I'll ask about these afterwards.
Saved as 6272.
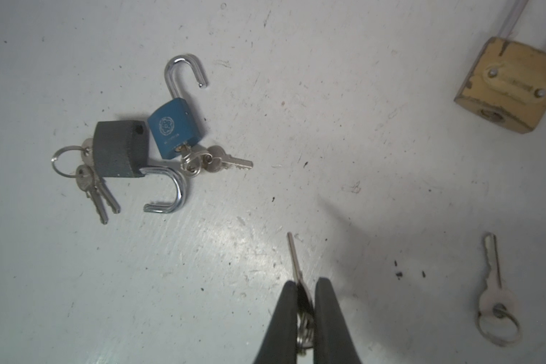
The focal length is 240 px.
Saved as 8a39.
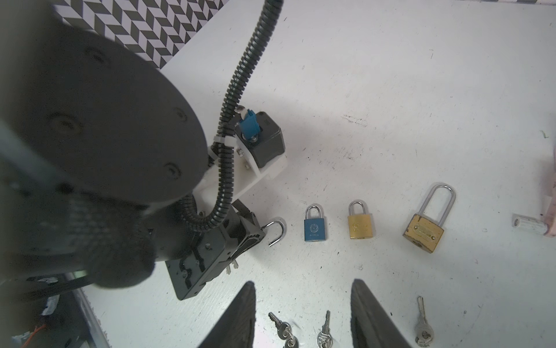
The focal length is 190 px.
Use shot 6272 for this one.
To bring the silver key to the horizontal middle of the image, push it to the right.
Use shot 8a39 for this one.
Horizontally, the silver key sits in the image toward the right.
